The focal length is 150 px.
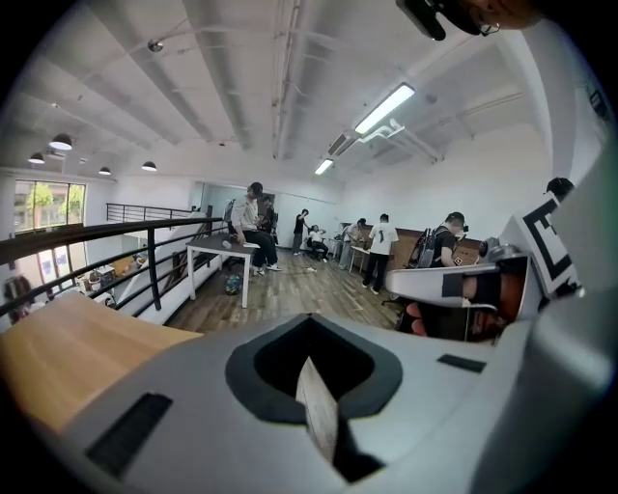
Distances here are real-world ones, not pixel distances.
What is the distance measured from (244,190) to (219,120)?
8.489ft

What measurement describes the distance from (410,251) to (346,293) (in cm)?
159.4

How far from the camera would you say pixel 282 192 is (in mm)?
5240

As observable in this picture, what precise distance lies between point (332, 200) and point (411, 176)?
334.6cm

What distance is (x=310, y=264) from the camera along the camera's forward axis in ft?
13.860

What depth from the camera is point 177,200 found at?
4077 millimetres

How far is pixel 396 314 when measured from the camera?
2.042 meters

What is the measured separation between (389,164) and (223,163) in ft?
17.782

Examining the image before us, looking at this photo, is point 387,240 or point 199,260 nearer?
point 199,260

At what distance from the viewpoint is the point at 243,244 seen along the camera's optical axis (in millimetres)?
1884

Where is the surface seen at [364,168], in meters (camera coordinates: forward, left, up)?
(4.084, -1.768, 2.390)

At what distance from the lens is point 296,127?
3.097 m

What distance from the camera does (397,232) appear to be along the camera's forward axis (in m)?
3.020

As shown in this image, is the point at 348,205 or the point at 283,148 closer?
the point at 283,148

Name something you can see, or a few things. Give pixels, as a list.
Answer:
- dark railing (153, 257)

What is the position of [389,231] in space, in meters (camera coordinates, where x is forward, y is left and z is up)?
(2.775, -1.689, 0.279)

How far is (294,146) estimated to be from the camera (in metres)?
4.070

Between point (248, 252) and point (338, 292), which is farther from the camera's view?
point (338, 292)
